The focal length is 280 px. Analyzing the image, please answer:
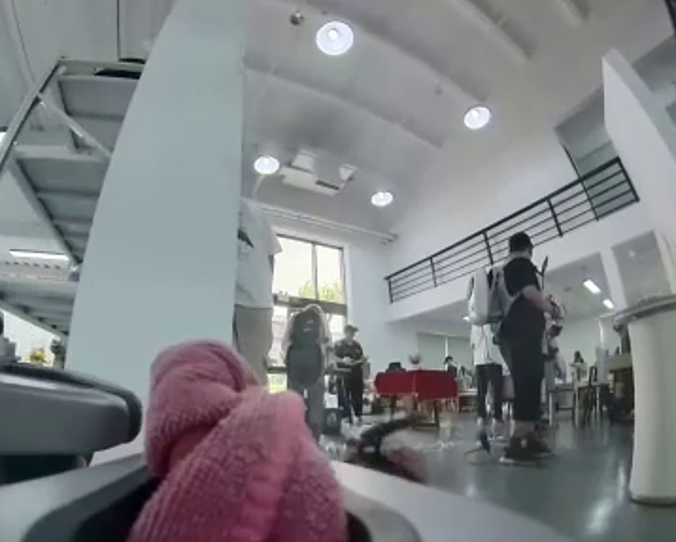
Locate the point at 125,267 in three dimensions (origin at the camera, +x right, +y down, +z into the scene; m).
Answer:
(-0.366, -0.018, 0.411)

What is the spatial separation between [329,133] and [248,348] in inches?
240.74

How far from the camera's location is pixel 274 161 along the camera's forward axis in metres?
6.26

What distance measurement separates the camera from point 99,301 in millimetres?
366

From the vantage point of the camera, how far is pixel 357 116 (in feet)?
19.92

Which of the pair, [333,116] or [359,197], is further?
[359,197]

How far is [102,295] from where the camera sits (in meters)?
0.37

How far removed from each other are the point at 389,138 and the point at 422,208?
6.688ft

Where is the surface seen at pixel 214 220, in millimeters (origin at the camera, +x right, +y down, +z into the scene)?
(-242, -110, 541)

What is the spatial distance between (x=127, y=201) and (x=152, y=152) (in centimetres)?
13.5

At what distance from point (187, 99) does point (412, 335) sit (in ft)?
27.52

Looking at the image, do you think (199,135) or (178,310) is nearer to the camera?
(178,310)

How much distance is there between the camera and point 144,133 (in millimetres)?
508

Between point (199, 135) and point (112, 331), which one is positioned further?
point (199, 135)

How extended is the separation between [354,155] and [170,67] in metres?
6.78

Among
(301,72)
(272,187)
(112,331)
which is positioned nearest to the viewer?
(112,331)

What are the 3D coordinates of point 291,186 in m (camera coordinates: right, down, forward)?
(-1.091, -2.169, 7.212)

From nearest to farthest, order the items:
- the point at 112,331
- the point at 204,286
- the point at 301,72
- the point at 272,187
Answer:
the point at 112,331 < the point at 204,286 < the point at 301,72 < the point at 272,187

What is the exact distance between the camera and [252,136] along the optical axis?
579.2 centimetres

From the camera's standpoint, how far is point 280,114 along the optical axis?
565.5cm

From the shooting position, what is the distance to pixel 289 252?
25.974ft

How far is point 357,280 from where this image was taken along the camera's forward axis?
8.25 meters

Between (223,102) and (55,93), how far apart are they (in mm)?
758
